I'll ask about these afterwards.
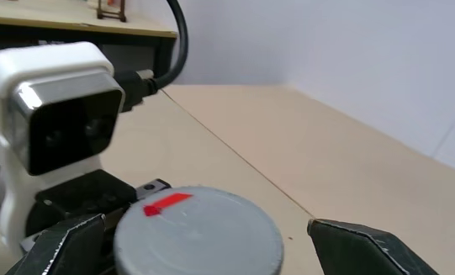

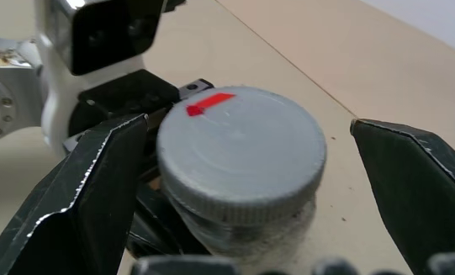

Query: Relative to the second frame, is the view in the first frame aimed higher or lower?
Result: higher
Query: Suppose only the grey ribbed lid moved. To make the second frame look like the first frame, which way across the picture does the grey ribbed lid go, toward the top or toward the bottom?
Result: toward the bottom
